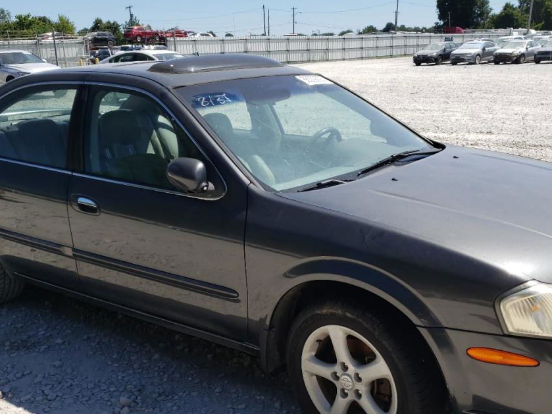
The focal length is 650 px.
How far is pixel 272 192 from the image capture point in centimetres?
299

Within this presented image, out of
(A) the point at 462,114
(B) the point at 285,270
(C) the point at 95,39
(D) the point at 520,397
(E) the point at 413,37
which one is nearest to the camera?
(D) the point at 520,397

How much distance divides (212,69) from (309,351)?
1753 millimetres

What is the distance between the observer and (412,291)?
2.48 m

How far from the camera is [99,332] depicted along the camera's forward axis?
4.23 m

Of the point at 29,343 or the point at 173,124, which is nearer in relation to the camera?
the point at 173,124

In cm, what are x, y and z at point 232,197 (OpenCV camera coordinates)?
(-20, -4, 303)

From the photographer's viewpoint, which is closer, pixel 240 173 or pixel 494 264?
pixel 494 264

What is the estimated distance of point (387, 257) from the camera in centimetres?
255

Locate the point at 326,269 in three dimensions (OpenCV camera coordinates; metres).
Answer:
(0.21, 0.26, 2.70)

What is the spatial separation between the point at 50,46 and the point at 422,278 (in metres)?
38.8

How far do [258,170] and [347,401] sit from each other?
1.15m

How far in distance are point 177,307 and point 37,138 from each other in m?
1.50

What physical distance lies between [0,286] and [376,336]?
3.02 m

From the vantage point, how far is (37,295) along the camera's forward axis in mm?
4866

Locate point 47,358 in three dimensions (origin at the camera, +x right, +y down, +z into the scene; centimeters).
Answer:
(-138, 92, 393)

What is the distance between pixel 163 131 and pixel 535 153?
25.0 ft

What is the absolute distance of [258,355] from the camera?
3.12 meters

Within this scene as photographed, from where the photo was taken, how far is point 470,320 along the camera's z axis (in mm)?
2363

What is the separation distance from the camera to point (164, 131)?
3.41m

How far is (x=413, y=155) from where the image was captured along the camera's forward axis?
3.66 metres

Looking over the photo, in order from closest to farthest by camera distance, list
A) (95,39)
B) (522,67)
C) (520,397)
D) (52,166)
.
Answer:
(520,397) < (52,166) < (522,67) < (95,39)

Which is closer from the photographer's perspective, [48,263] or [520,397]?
[520,397]
